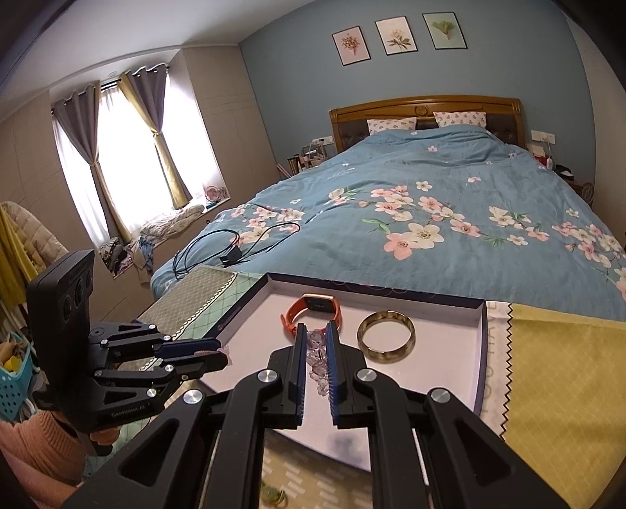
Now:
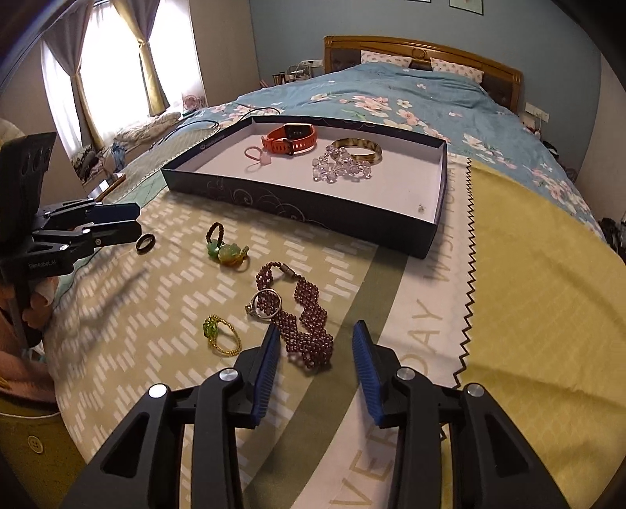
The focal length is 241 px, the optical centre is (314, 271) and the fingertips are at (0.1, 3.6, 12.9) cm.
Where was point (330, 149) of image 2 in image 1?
[359, 339]
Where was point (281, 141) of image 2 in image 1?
[304, 330]
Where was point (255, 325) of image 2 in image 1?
out of view
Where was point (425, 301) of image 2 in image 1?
out of view
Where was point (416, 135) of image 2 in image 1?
[450, 298]
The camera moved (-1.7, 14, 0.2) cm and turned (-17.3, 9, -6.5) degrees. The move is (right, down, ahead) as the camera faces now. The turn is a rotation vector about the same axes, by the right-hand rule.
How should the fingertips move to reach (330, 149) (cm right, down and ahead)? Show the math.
In image 1: (359, 339)
Lens distortion: too large to triangulate
Depth by eye ~ 23.9 cm
Right of the camera ~ 1.8 cm
Down from the camera ~ -13.3 cm
From the fingertips = (right, down, depth) - fingertips = (1.8, -13.3, 23.9) - (0.1, 3.6, 12.9) = (1.7, -16.9, 11.0) cm
Between the fingers? no
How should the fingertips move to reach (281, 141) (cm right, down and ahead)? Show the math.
In image 1: (304, 330)
Lens distortion: too large to triangulate
Depth by eye ~ 25.8 cm
Right of the camera ~ -3.9 cm
Down from the camera ~ -15.5 cm
From the fingertips = (right, down, depth) - fingertips = (-3.9, -15.5, 25.8) - (0.1, 3.6, 12.9) = (-4.0, -19.1, 12.9) cm
Between the fingers? no
